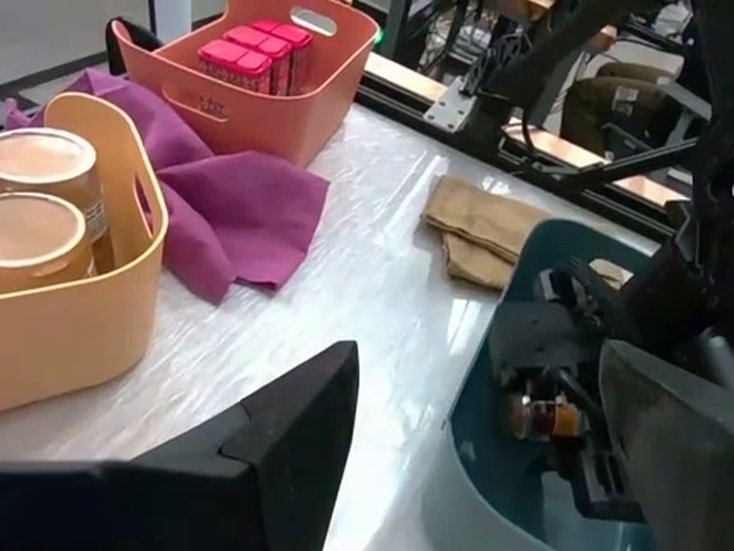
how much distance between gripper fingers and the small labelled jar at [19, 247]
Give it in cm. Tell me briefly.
roughly 27.1 cm
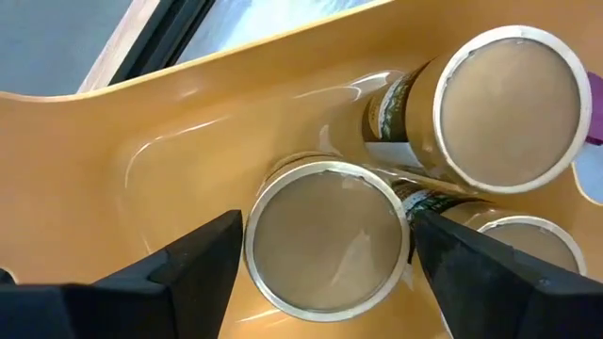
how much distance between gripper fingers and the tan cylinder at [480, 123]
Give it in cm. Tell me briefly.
roughly 6.2 cm
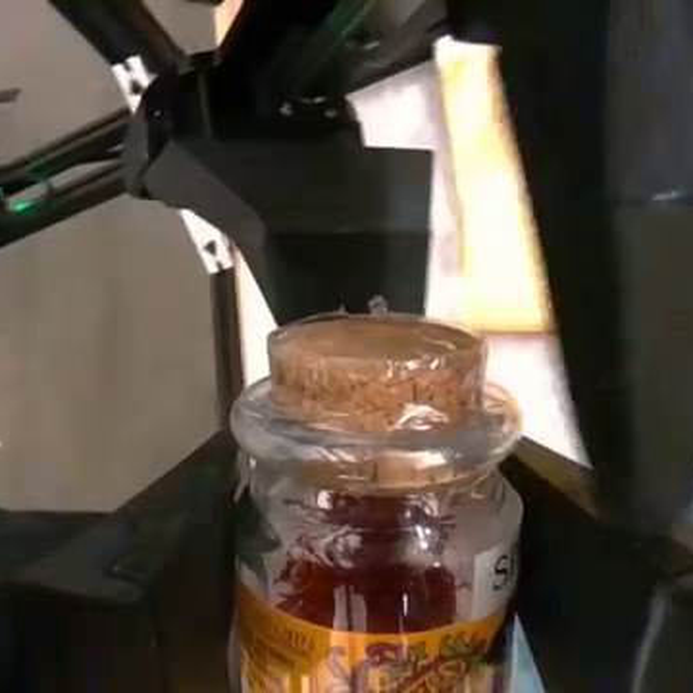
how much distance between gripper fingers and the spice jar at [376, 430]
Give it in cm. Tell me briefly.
roughly 3.4 cm
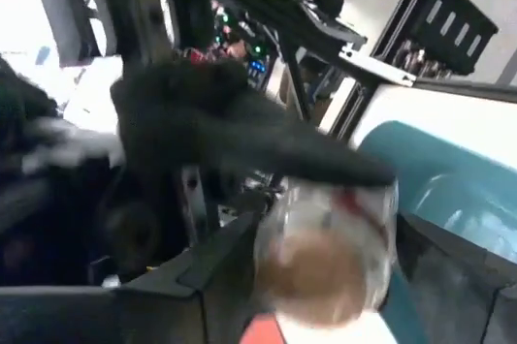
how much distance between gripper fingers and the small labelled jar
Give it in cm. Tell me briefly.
roughly 2.0 cm
